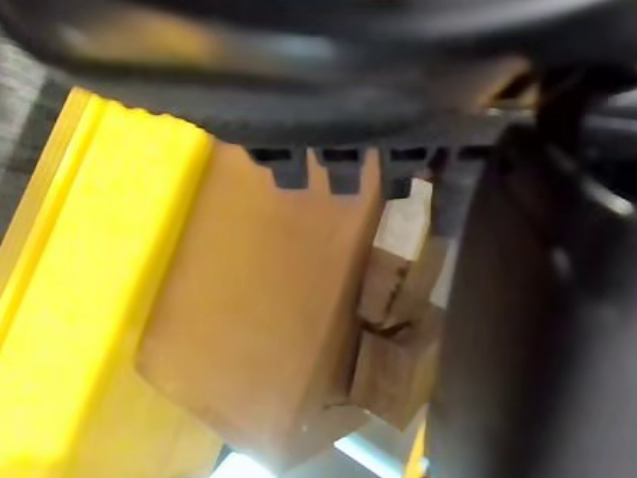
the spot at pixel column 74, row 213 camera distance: 59.3 centimeters
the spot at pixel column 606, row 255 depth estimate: 4.2 centimeters
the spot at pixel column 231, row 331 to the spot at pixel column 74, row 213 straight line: 24.9 centimeters
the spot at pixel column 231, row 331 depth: 62.3 centimeters
